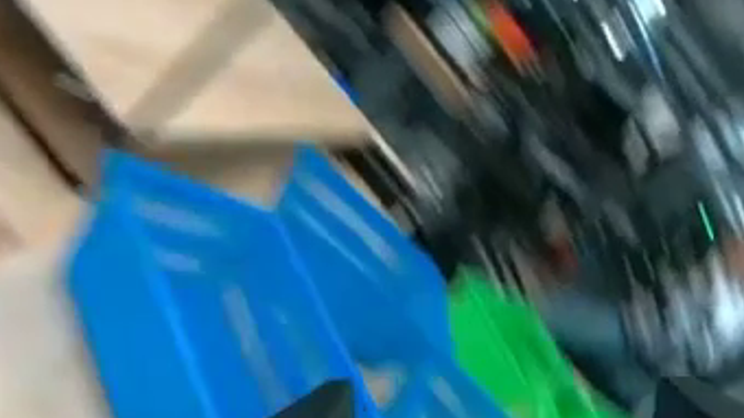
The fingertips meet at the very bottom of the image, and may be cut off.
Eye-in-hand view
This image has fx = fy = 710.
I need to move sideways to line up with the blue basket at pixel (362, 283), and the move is 6.3 cm left.
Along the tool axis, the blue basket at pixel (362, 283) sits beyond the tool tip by 34.4 cm.
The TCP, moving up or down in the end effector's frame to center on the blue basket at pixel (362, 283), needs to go 10.2 cm down.
